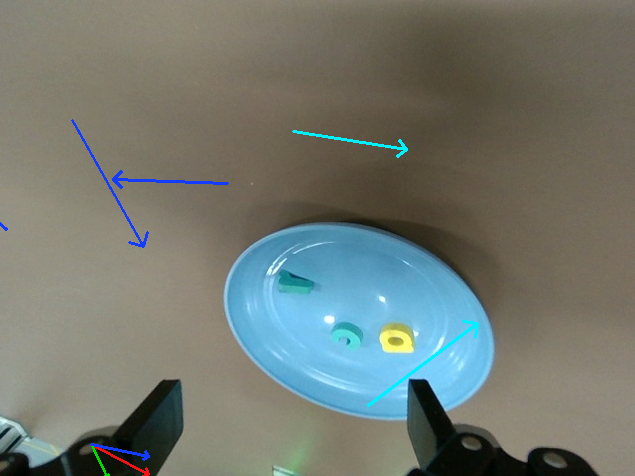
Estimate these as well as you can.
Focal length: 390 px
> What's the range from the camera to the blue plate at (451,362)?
28.4 centimeters
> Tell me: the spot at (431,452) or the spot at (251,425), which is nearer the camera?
the spot at (431,452)
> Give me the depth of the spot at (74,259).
36.7 centimeters
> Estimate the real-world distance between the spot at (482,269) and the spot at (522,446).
20.5 centimeters
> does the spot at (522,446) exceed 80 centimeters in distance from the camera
no
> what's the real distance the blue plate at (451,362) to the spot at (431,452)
18.1 centimeters
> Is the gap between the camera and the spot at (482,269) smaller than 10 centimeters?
no
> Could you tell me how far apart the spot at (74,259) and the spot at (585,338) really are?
43.1 centimeters
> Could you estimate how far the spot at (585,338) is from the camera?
25.3 centimeters
